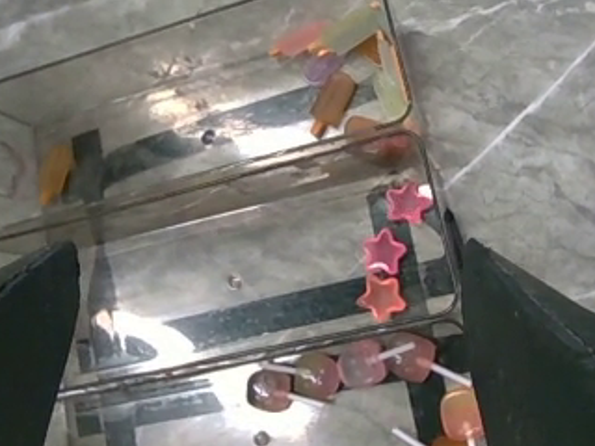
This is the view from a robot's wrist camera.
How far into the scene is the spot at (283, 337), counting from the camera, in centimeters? 37.1 cm.
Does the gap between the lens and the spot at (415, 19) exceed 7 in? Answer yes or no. Yes.
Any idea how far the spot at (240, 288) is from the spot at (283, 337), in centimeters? 3.3 cm.
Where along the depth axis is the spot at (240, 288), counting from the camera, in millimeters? 381 mm.
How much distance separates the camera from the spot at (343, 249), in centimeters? 36.8 cm.
